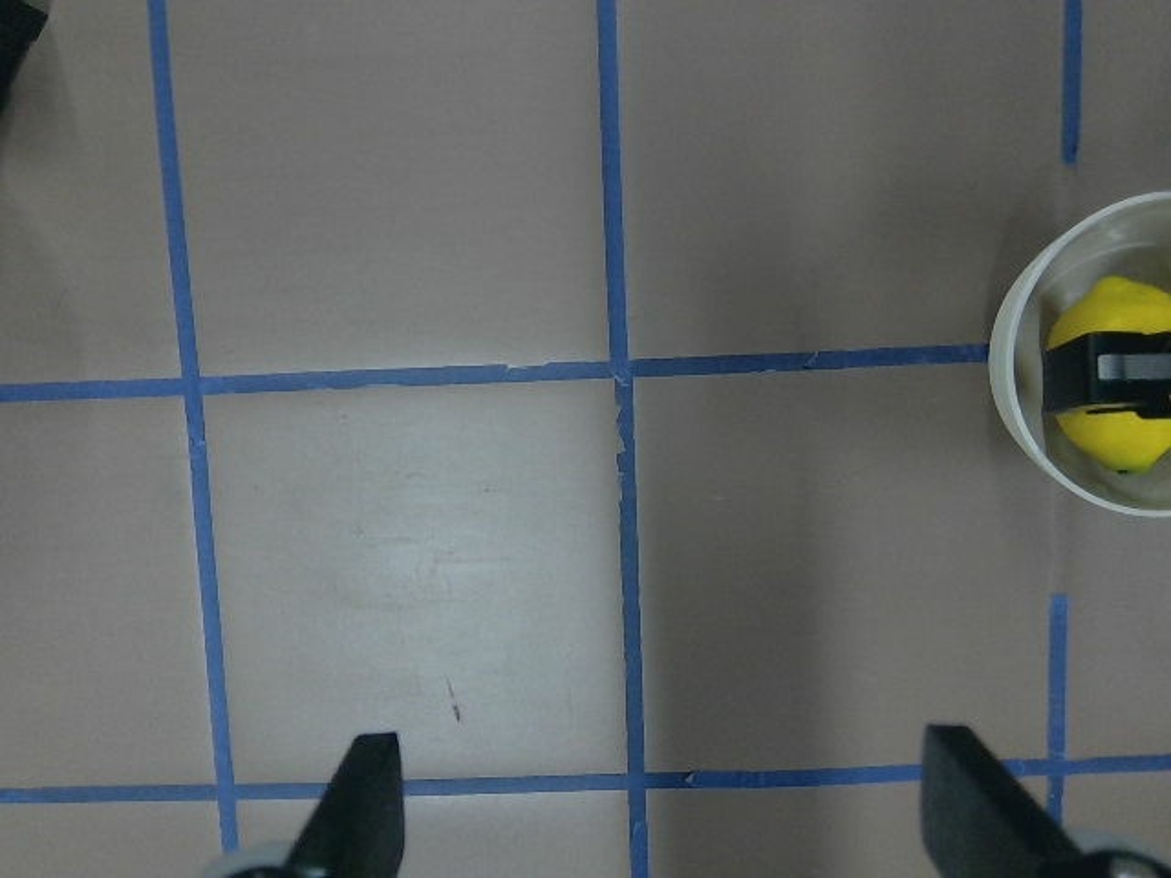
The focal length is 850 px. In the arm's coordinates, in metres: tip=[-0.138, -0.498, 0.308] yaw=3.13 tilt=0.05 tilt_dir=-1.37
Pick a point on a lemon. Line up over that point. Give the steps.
Lemon: pixel (1124, 439)
Going straight down, the gripper lands at: (623, 509)
Gap right in the picture ≈ 0.245 m
Gap up in the picture ≈ 0.038 m
Picture right, in the arm's axes = (cos(yaw), sin(yaw)) = (cos(3.13), sin(3.13)) = (-1.000, 0.012)
Picture up, in the arm's axes = (-sin(yaw), cos(yaw)) = (-0.012, -1.000)
Move = gap right × picture right + gap up × picture up = 0.245 × (-1.000, 0.012) + 0.038 × (-0.012, -1.000) = (-0.245, -0.035) m
Goal = tip + move = (-0.138, -0.498) + (-0.245, -0.035) = (-0.383, -0.533) m
Length of the move = √((-0.245)² + (-0.035)²) = 0.247 m
Lined up before the move (within 0.02 m)? 0.247 ≥ 0.02, so no
